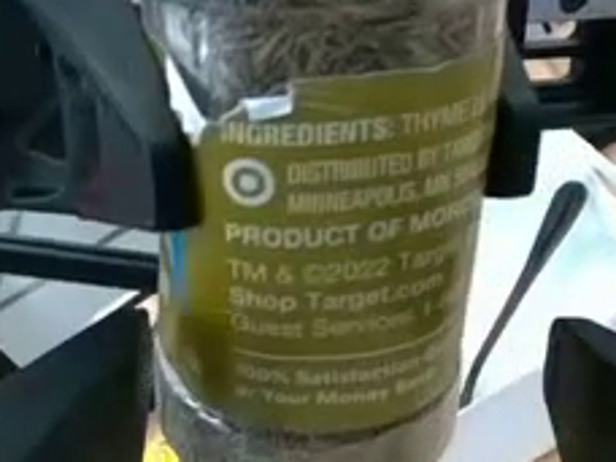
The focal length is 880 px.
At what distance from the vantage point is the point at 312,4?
0.269 feet

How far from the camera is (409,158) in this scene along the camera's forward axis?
0.09 m

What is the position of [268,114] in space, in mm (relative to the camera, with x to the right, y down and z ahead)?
(-4, -12, 87)

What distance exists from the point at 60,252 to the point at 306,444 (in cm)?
51.4

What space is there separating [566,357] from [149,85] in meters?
0.06

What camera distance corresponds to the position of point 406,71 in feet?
0.28

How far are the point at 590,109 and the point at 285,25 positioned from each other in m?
0.13

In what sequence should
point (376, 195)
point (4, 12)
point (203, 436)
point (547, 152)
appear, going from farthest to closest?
point (547, 152), point (4, 12), point (203, 436), point (376, 195)

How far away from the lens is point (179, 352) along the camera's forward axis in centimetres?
11.1

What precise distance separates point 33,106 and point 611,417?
10.3 centimetres

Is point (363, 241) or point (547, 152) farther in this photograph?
point (547, 152)

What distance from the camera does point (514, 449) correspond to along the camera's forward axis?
423 mm

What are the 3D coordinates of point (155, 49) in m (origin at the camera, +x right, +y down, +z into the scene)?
(-0.017, -0.020, 0.094)

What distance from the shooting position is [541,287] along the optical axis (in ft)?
1.59

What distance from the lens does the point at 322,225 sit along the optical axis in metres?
0.09

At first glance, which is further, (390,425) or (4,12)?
(4,12)

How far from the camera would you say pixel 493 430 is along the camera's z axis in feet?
1.35

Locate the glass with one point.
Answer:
(325,104)
